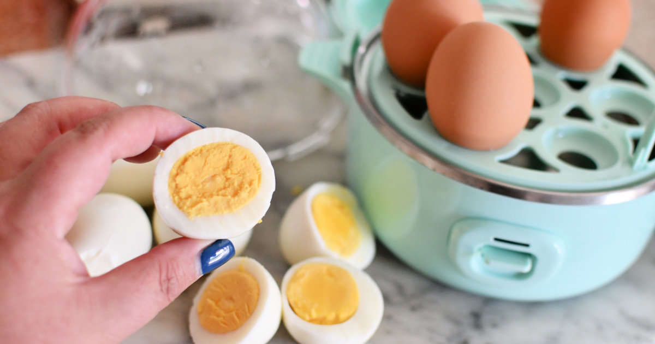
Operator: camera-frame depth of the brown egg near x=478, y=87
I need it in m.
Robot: About 0.271 m.
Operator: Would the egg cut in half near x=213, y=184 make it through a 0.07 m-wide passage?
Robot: Yes.
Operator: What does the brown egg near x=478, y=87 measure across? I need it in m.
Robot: About 0.048 m.
